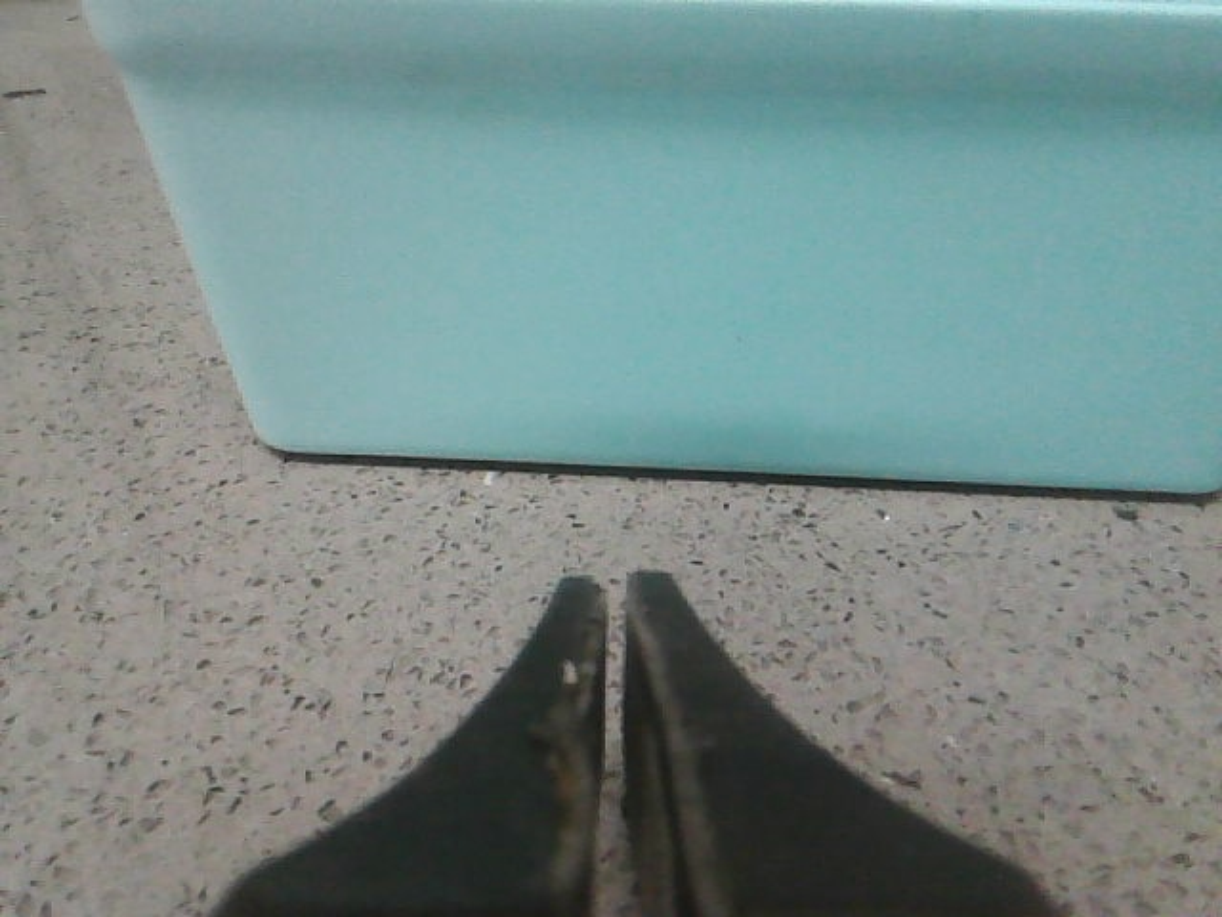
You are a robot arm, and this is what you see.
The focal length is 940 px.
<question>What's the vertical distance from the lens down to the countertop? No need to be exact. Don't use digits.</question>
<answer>Fourteen centimetres</answer>
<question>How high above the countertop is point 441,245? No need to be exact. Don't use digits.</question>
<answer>Six centimetres</answer>
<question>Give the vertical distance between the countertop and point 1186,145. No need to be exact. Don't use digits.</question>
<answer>Eight centimetres</answer>
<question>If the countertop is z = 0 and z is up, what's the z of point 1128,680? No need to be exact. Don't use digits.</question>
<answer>Zero centimetres</answer>
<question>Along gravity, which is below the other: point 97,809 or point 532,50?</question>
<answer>Point 97,809</answer>
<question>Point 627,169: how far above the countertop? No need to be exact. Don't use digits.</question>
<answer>Eight centimetres</answer>
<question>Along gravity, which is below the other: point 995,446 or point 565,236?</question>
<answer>Point 995,446</answer>
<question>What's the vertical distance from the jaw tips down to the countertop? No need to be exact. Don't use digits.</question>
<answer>Four centimetres</answer>
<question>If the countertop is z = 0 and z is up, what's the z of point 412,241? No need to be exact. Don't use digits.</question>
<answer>Six centimetres</answer>
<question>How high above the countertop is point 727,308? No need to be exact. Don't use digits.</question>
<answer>Five centimetres</answer>
